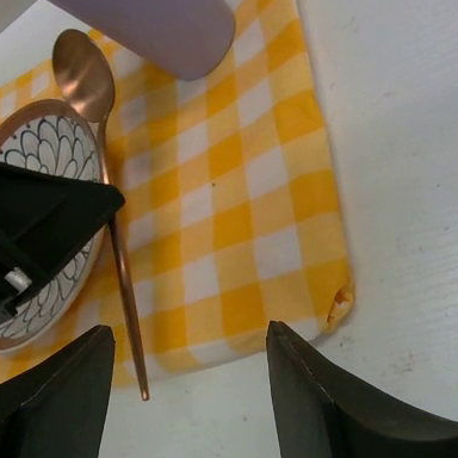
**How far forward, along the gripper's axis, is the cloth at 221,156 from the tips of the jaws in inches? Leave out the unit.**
6.4

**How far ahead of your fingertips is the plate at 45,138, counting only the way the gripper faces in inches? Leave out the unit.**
10.4

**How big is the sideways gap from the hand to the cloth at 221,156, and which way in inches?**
right 0.6

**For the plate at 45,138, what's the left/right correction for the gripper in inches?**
left 5.1

